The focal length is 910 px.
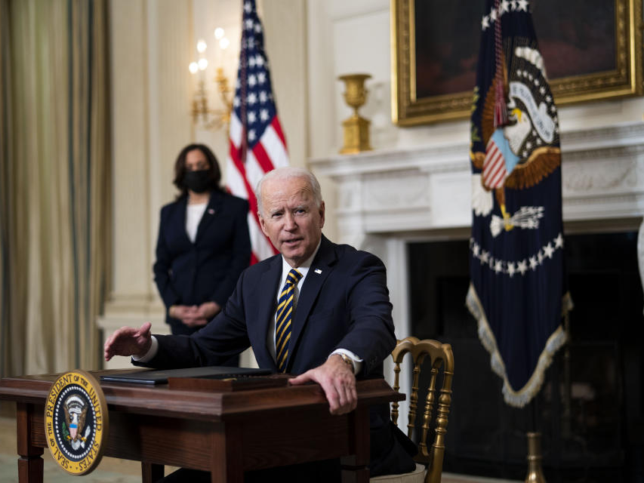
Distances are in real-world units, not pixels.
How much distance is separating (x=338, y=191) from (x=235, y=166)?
721 millimetres

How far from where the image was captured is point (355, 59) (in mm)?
6384

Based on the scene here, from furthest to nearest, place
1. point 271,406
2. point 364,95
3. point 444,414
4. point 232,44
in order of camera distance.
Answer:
point 232,44, point 364,95, point 444,414, point 271,406

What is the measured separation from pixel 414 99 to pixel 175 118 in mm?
2395

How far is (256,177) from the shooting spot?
6.11 m

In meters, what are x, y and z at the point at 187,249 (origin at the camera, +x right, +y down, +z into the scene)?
(-0.79, 0.05, 5.35)

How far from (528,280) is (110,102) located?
4.77 meters

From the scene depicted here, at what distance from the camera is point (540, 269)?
15.2 feet

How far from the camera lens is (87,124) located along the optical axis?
8.19 metres

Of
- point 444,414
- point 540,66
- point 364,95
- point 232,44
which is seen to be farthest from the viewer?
point 232,44

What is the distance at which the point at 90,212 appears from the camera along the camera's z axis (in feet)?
27.0

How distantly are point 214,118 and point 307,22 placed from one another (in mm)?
1197

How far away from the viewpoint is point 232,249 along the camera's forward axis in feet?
17.6

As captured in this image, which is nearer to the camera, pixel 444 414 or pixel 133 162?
pixel 444 414

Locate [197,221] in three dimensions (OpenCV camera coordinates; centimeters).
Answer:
(-73, -12, 539)

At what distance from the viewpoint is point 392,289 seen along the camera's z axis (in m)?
6.32

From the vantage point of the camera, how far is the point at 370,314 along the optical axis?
2.28 m

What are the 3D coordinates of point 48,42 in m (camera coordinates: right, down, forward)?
(-2.61, -1.90, 8.77)

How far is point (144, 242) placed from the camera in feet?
25.8

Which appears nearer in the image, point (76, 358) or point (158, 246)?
point (158, 246)

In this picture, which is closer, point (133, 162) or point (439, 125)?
point (439, 125)

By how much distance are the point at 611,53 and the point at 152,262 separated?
14.0 ft

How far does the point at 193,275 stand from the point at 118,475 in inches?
47.5
